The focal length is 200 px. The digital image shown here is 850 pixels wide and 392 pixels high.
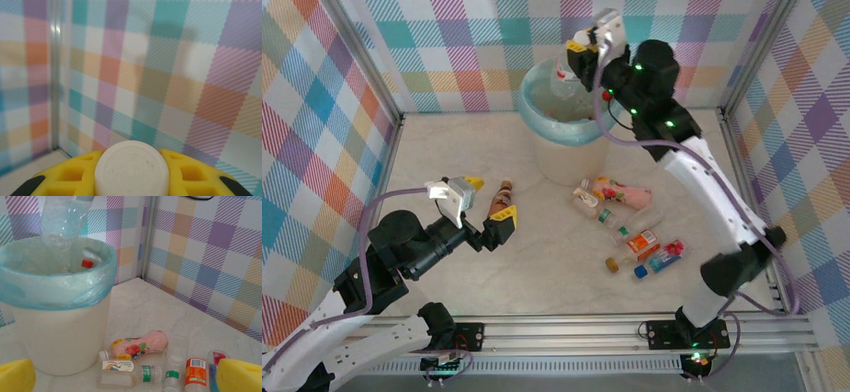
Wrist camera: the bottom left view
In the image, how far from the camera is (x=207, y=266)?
830 mm

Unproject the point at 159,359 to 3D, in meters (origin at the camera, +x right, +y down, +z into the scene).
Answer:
(0.084, 0.193, 0.574)

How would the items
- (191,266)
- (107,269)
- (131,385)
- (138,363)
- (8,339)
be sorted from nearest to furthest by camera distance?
(107,269), (131,385), (138,363), (8,339), (191,266)

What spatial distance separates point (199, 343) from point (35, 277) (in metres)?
0.545

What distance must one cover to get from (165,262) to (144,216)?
0.792 ft

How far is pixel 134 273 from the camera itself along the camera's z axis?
3.460 feet

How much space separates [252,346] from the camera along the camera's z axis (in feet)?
2.217

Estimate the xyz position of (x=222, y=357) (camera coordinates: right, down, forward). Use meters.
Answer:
(0.247, 0.172, 0.536)

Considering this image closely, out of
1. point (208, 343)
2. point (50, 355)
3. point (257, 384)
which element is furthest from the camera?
point (208, 343)

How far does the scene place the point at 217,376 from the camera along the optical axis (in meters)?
0.094

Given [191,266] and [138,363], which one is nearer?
[138,363]

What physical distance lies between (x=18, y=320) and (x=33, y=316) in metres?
0.062

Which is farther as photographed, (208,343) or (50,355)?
(208,343)

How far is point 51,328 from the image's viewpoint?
0.392 m

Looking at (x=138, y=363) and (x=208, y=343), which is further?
(x=208, y=343)

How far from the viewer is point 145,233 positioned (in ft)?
3.172

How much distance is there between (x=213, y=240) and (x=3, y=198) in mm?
720

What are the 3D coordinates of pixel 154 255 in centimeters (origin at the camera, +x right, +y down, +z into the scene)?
(12.1, -19.7, 101.0)

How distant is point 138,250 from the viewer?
1002mm

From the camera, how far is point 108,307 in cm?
49.3

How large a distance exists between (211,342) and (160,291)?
13.62 inches

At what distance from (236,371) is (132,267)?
3.144 feet

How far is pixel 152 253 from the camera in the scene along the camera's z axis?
40.05 inches
